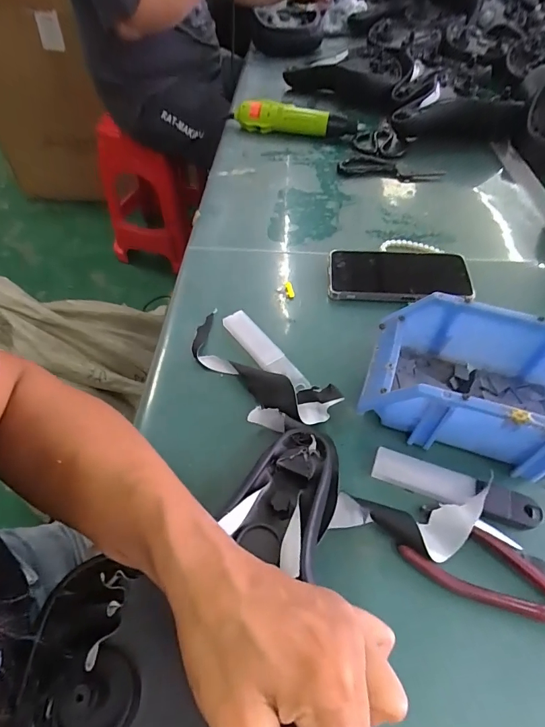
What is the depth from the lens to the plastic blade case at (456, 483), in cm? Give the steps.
Opposite edges: (374, 460), (542, 520)
True size parallel to the image plane ~ 14.5 cm
Size in pixels = sqrt((542 - 374)**2 + (520 - 460)**2) = 178 px
Focal length ~ 400 px
Distance = focal length * true size / size in pixels = 400 * 14.5 / 178 = 32.6 cm
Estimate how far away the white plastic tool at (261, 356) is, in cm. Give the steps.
Opposite edges: (229, 315), (300, 389)
True size parallel to the image plane ~ 10.6 cm
Size in pixels = sqrt((300 - 229)**2 + (389 - 315)**2) = 103 px
Distance = focal length * true size / size in pixels = 400 * 10.6 / 103 = 41.2 cm
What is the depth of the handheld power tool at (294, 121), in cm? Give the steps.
Opposite edges: (231, 114), (358, 124)
True size parallel to the image plane ~ 24.1 cm
Size in pixels = sqrt((358 - 231)**2 + (124 - 114)**2) = 127 px
Distance = focal length * true size / size in pixels = 400 * 24.1 / 127 = 75.9 cm
